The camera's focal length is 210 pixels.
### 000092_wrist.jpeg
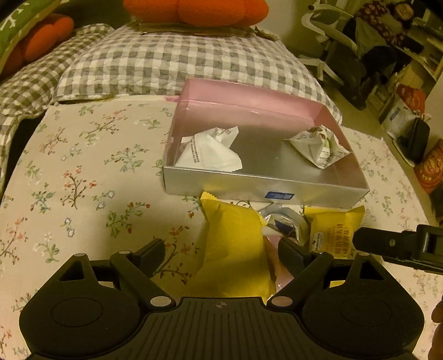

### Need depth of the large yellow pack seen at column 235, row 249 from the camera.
0.143 m

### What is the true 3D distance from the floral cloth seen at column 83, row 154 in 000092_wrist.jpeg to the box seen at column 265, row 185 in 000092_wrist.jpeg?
0.231 m

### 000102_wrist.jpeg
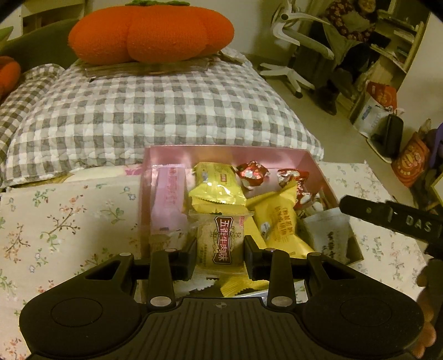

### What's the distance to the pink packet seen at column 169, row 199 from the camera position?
0.224 m

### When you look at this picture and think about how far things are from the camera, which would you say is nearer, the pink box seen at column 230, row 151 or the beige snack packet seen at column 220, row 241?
the beige snack packet

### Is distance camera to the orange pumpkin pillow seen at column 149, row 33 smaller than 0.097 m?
nope

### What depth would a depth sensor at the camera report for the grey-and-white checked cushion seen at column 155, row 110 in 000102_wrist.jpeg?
0.270 m

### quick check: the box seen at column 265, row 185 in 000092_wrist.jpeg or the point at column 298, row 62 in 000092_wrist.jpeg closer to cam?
the box seen at column 265, row 185 in 000092_wrist.jpeg

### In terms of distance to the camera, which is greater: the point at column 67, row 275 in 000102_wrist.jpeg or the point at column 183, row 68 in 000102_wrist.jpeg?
the point at column 183, row 68 in 000102_wrist.jpeg

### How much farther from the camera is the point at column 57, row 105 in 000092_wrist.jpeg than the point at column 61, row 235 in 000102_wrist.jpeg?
0.061 m

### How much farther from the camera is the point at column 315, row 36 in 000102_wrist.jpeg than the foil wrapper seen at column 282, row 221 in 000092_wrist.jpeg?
0.937 m

